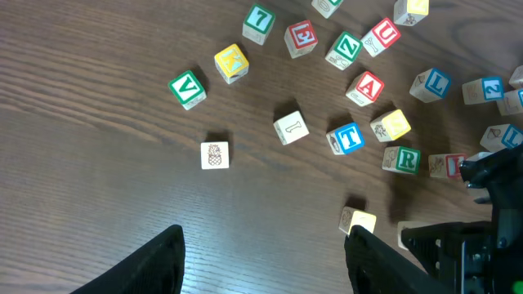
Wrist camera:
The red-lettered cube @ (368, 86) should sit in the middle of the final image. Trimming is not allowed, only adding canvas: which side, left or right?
right

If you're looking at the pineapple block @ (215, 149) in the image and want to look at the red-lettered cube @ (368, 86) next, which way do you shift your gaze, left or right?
right

